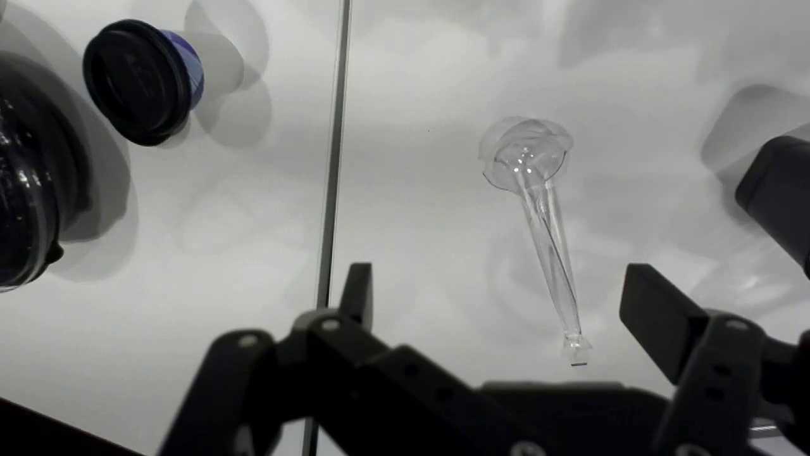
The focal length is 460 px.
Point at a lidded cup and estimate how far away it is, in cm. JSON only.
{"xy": [137, 82], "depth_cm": 31.8}
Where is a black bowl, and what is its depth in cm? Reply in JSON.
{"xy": [25, 202], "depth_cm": 40.9}
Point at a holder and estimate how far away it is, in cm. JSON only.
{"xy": [781, 197], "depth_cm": 29.2}
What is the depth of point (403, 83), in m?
0.377
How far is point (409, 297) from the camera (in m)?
0.463
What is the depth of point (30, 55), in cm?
45.8
